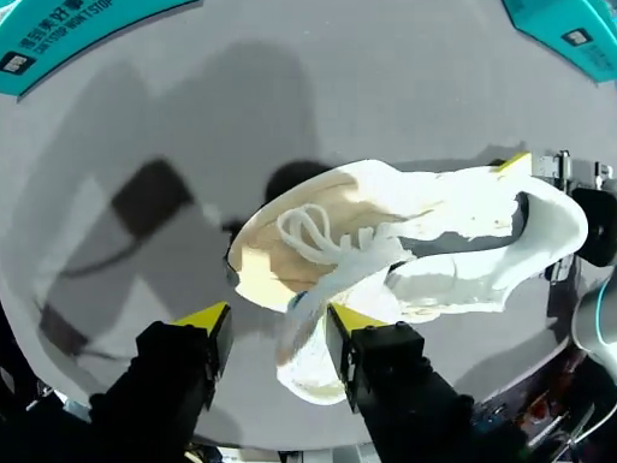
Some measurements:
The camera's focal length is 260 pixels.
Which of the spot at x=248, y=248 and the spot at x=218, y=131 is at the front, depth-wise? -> the spot at x=248, y=248
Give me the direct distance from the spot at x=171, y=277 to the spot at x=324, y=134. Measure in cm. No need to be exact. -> roughly 20 centimetres
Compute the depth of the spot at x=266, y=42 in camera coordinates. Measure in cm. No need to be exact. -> roughly 18 centimetres
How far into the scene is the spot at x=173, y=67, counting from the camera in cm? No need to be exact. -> roughly 18 centimetres
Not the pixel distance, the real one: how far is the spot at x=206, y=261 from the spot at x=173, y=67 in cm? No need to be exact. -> roughly 19 centimetres
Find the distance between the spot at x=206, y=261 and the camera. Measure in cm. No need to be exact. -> roughly 22 centimetres
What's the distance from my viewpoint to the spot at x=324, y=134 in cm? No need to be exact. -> roughly 20 centimetres
